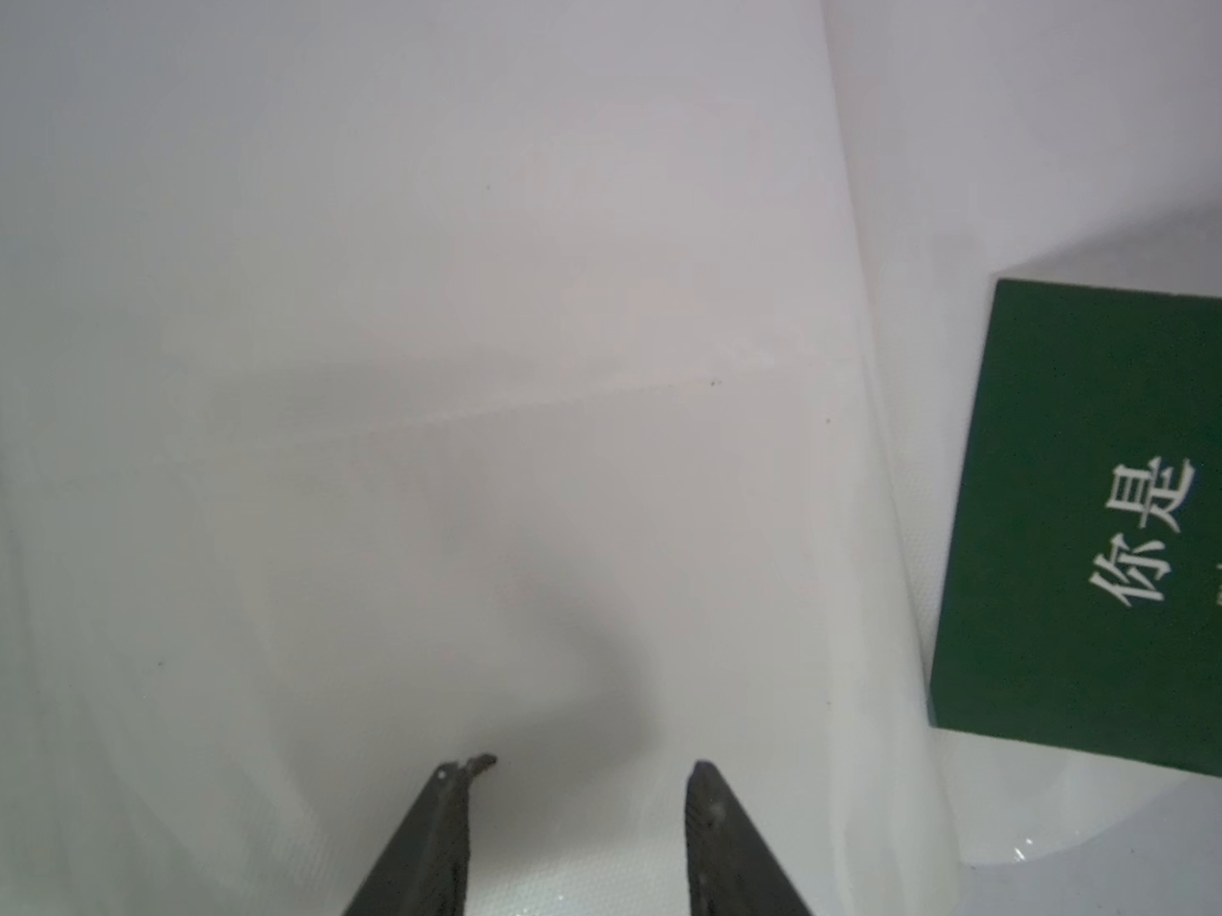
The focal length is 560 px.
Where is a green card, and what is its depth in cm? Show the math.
Location: (1135, 622)
Edge pixels: (1130, 757), (1171, 295)
Size in pixels = sqrt((1171 - 1130)^2 + (757 - 295)^2) = 464 px
Real size: about 10.2 cm
Distance from the camera = focal length * real size / size in pixels = 560 * 10.2 / 464 = 12.3 cm
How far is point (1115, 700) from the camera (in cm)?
13.2
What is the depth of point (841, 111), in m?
0.128
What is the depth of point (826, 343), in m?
0.128
